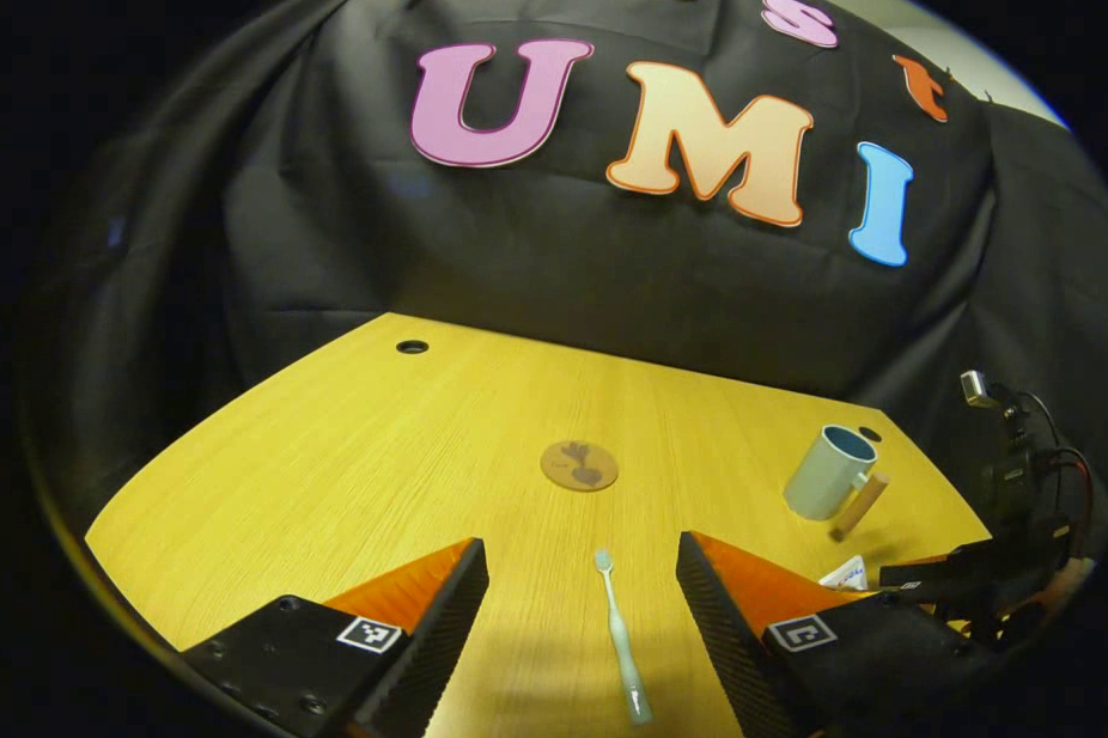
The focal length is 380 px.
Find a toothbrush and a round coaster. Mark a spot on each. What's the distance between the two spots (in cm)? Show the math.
Toothbrush: at (604, 566), depth ≈ 27.2 cm
Round coaster: at (578, 464), depth ≈ 39.1 cm
Gap across the image ≈ 7.2 cm
Depth gap = 39.1 − 27.2 = 11.9 cm
Distance = √(gap across the image² + depth gap²) = √(7.2² + 11.9²) = 13.9 cm
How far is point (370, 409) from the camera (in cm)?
40.0
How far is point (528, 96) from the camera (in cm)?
44.9
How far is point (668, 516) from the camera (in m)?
0.340
